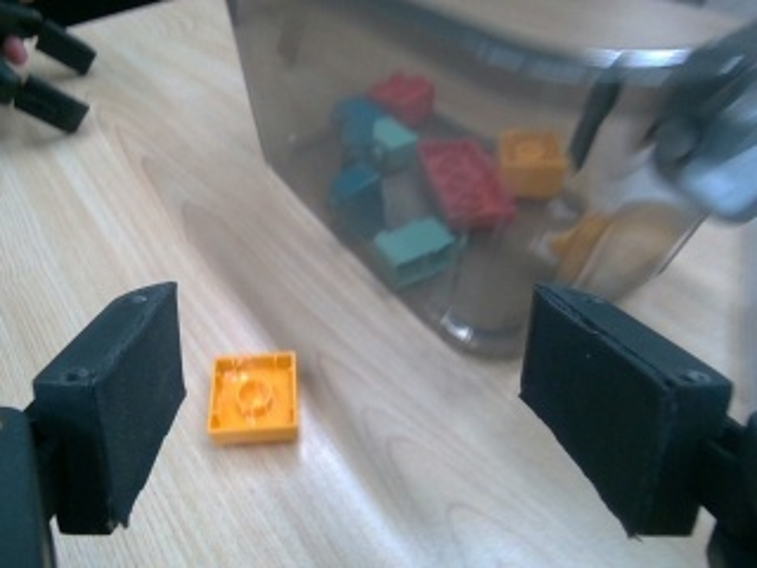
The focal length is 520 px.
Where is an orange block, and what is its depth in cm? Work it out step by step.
Pixel: (254, 379)
Endpoints: (211, 398), (296, 398)
Size in the image = 296 - 211 = 85 px
Real size ≈ 3.1 cm
Depth = focal length × real size / size in the image = 520 × 3.1 / 85 = 19.0 cm
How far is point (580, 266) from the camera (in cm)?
15.8
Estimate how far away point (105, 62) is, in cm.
42.6
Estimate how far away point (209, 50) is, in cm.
42.8
